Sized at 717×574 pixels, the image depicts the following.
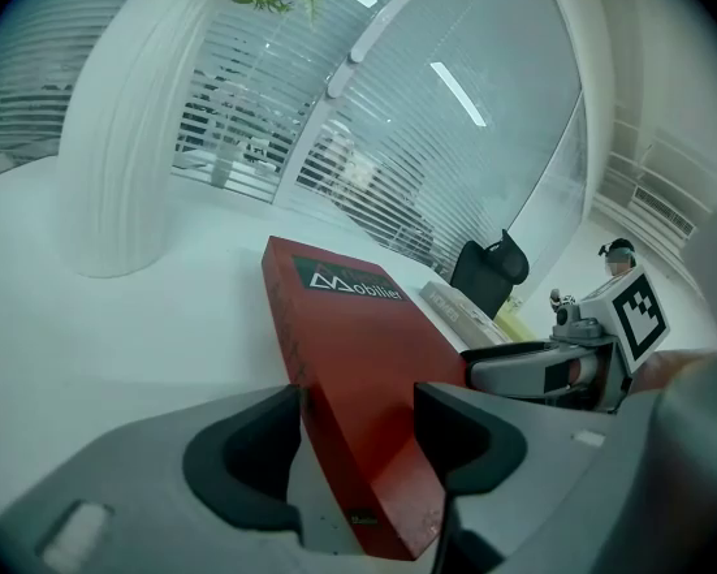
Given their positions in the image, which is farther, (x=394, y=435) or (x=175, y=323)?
(x=175, y=323)

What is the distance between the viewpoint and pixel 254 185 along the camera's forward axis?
37.1cm

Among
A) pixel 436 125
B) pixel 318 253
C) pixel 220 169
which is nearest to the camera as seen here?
pixel 318 253

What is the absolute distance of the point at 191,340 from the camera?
0.102 metres

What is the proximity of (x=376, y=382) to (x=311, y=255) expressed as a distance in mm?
110

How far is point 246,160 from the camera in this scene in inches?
13.19

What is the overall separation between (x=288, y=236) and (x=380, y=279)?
199 mm

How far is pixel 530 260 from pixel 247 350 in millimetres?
2083

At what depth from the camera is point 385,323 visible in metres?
0.139

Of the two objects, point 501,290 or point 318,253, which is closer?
point 318,253

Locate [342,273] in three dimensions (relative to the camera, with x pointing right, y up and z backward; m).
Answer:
(-0.013, 0.011, -0.161)

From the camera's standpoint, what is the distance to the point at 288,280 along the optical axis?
5.00 inches

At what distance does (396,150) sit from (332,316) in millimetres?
531

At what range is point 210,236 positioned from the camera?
0.653 ft

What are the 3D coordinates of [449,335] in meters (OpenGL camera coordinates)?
(0.160, -0.084, -0.321)

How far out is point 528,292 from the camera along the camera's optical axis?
157.7 cm

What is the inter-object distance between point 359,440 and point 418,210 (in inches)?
26.27

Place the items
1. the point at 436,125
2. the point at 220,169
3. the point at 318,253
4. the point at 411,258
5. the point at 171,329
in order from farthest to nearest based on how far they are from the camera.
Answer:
1. the point at 411,258
2. the point at 436,125
3. the point at 220,169
4. the point at 318,253
5. the point at 171,329

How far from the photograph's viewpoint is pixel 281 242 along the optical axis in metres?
0.154

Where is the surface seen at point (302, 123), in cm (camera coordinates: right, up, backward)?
(-11.5, 34.5, -33.4)

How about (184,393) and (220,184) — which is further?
(220,184)

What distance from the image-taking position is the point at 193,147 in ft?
0.879

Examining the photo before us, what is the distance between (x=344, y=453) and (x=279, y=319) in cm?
10.2
